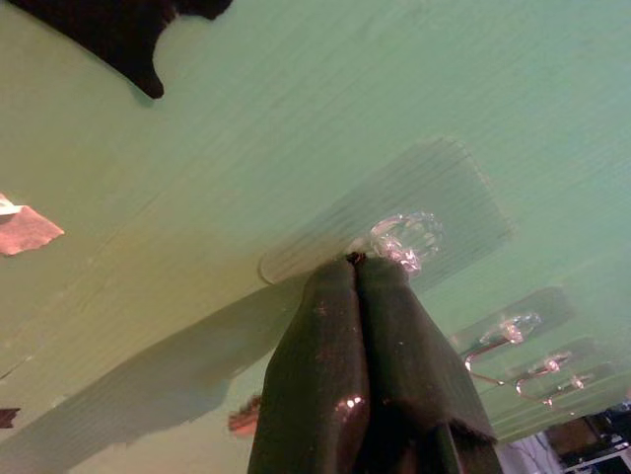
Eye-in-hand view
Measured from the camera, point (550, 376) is 26cm away.
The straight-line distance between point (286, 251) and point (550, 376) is 25cm.
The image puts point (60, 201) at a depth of 7cm.
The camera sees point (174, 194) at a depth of 8cm.
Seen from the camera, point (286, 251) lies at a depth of 10cm.
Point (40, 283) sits 9cm from the camera.
